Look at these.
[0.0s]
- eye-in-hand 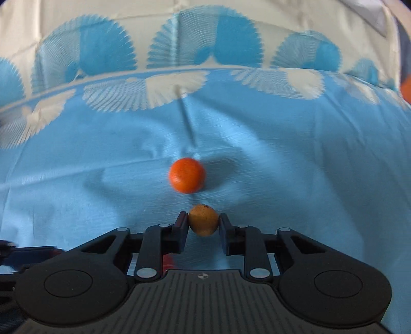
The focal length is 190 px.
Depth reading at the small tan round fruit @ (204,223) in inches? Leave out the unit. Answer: 5.0
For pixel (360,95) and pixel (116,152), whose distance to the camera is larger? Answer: pixel (360,95)
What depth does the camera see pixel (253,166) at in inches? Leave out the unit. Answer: 8.3
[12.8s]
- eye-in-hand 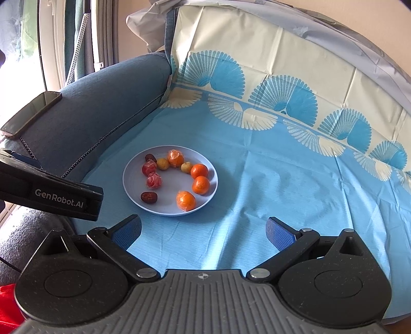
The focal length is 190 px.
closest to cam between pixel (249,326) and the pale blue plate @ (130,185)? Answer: pixel (249,326)
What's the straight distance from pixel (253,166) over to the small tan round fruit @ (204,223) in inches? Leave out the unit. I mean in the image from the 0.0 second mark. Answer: 4.3
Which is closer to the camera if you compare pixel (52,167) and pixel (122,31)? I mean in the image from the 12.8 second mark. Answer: pixel (52,167)
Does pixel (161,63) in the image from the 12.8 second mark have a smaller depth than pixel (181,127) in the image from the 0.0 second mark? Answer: No
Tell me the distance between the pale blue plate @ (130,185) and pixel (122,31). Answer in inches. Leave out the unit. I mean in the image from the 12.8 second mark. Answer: 38.1
